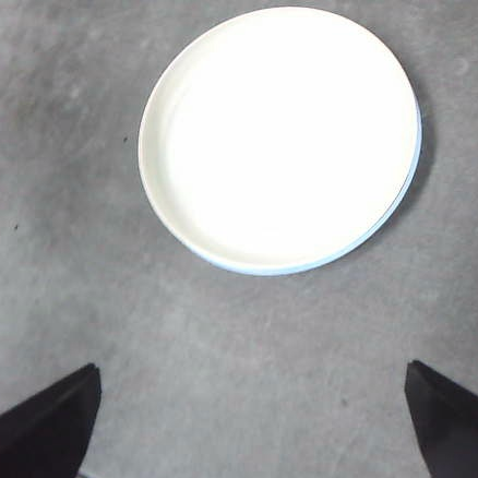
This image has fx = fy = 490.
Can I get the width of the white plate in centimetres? about 20.7 cm
